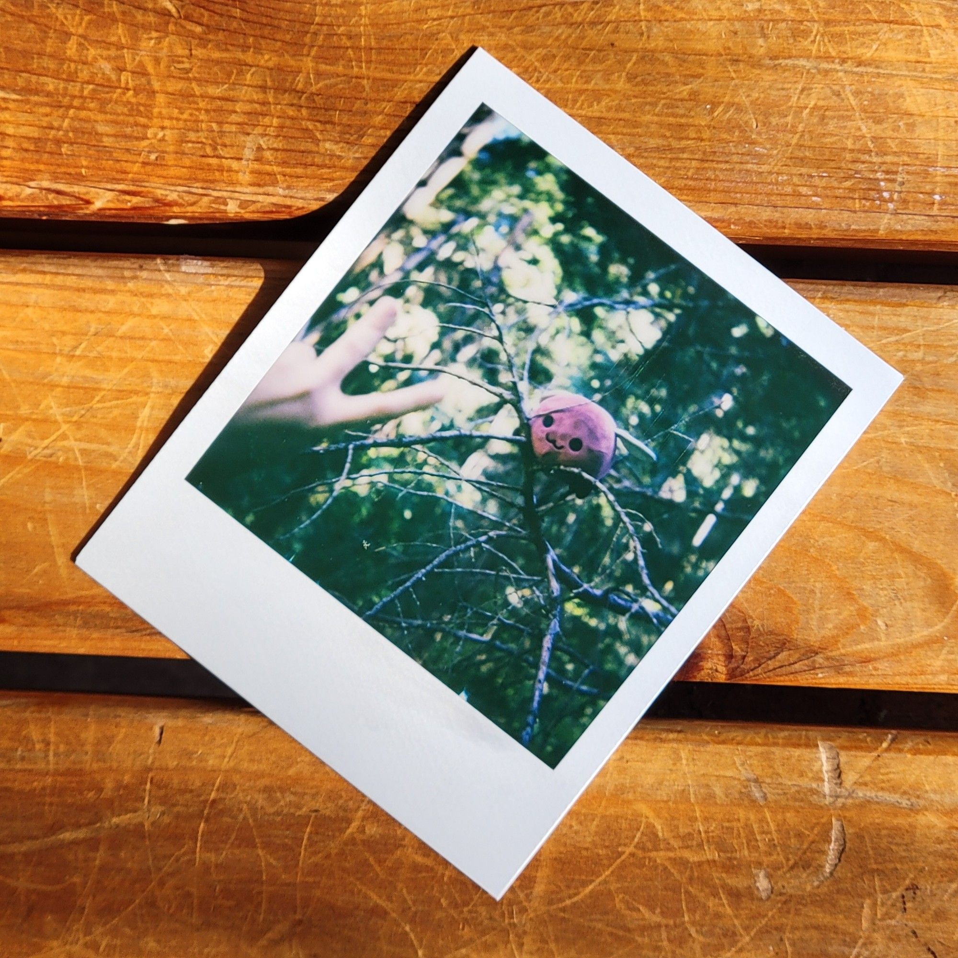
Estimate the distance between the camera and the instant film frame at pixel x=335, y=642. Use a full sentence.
The instant film frame at pixel x=335, y=642 sits about 19.4 cm away.
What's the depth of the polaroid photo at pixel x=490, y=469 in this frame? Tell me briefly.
It's about 19.3 cm away.
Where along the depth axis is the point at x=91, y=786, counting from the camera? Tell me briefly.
Estimated at 19.8 cm.
